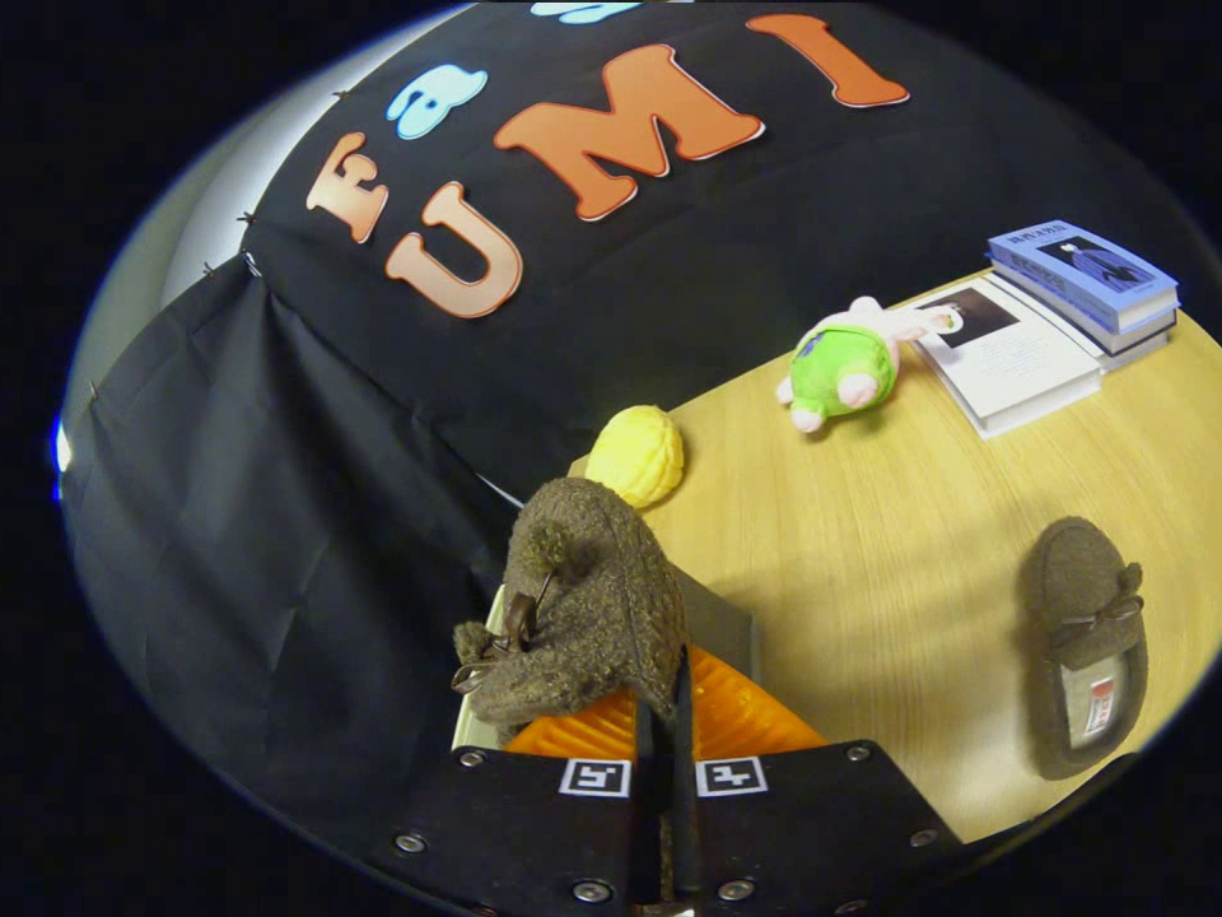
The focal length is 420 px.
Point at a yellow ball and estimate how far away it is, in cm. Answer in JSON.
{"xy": [637, 454], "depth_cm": 55.1}
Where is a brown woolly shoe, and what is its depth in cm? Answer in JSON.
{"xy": [586, 599], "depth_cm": 12.8}
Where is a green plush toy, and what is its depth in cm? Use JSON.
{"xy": [847, 366], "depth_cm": 37.3}
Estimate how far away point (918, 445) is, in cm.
37.3
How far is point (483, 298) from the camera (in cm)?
70.9
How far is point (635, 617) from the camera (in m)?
0.123
